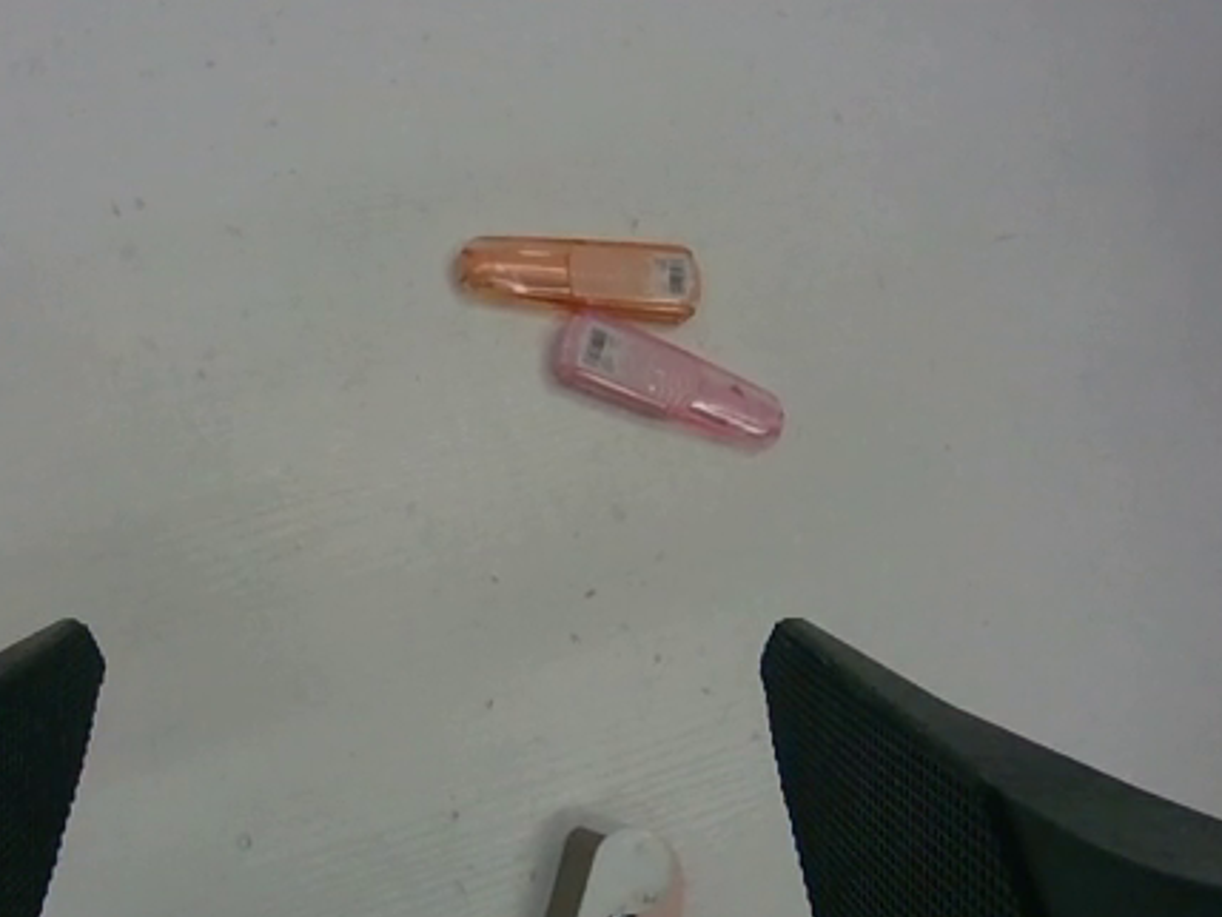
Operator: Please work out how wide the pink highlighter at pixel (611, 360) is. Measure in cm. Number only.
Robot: 2.4
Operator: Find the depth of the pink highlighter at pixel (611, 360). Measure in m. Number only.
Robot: 0.372
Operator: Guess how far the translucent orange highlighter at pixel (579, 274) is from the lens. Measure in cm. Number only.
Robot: 37.5
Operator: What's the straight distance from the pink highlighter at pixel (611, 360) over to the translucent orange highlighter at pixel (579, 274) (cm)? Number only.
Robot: 3.1
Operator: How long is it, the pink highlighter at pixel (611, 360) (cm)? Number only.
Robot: 8.5
